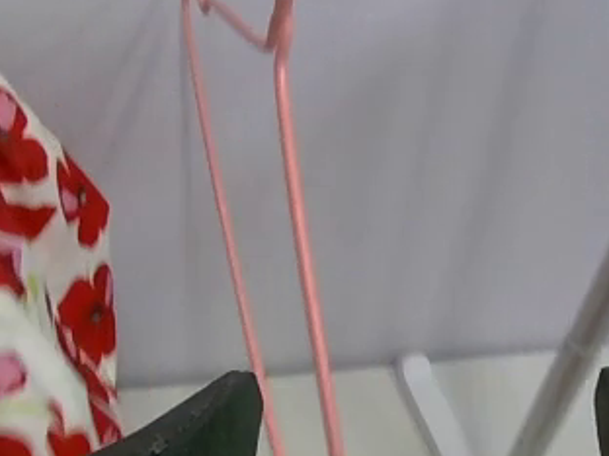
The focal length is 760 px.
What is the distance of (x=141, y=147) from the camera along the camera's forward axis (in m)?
0.54

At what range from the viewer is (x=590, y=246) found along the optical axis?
699 millimetres

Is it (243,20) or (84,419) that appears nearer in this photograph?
(84,419)

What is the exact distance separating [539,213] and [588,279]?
12.5 centimetres

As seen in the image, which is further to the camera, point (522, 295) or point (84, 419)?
point (522, 295)

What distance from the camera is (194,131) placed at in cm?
53.5

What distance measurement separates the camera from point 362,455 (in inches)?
26.19

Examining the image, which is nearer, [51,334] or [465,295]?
[51,334]

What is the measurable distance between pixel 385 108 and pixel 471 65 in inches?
2.69

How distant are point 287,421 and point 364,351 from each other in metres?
0.10

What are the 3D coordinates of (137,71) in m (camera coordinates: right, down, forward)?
(-0.099, -0.094, 0.499)

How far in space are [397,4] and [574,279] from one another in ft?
1.18

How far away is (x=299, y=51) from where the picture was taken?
512 millimetres

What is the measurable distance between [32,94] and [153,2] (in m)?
0.09

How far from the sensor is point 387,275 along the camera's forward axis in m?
0.67

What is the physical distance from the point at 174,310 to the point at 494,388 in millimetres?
325

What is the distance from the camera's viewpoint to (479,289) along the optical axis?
27.81 inches

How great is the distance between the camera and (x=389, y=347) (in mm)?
734

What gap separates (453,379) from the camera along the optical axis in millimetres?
745

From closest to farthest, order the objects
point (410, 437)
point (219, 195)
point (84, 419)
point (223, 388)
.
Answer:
point (223, 388) < point (84, 419) < point (219, 195) < point (410, 437)

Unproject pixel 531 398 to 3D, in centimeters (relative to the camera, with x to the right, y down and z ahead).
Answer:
(22.8, 17.2, 73.4)

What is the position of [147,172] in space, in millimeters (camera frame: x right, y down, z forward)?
(-104, -36, 548)

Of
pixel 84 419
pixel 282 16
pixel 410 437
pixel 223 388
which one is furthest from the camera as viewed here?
pixel 410 437
